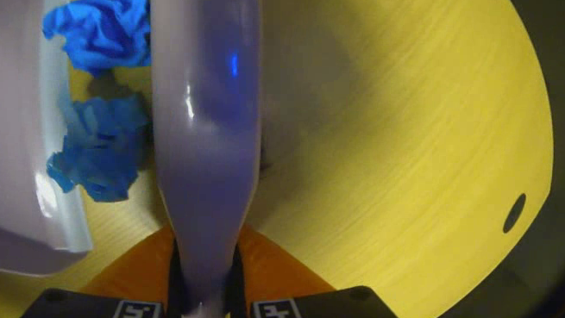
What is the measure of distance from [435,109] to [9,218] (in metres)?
0.294

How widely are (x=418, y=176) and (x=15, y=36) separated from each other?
0.267 metres

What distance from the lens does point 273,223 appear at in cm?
15.3

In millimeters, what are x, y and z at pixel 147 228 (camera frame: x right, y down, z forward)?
(-72, 47, 136)

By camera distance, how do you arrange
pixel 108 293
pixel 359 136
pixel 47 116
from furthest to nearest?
pixel 359 136
pixel 47 116
pixel 108 293

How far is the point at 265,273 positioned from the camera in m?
0.101

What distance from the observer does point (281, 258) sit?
11.2 cm

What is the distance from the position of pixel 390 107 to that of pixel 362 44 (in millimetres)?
43

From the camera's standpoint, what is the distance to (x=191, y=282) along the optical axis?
101 mm

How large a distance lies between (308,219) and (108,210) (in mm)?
112

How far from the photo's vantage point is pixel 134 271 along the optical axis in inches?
3.44

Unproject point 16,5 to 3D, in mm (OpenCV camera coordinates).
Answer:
(-139, -94, 73)

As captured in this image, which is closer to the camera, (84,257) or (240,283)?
(240,283)

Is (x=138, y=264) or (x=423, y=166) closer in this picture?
(x=138, y=264)

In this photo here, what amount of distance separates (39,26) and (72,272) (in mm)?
184

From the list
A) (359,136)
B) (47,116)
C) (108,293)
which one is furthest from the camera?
(359,136)

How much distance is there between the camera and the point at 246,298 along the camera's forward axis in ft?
0.283

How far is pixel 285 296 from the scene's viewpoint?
8.8cm

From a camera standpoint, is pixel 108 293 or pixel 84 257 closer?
pixel 108 293

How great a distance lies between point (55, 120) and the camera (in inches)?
4.07

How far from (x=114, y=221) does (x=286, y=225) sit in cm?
9.7

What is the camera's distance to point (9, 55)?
0.082m

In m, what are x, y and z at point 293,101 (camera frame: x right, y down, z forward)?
(0.006, -0.032, 0.133)
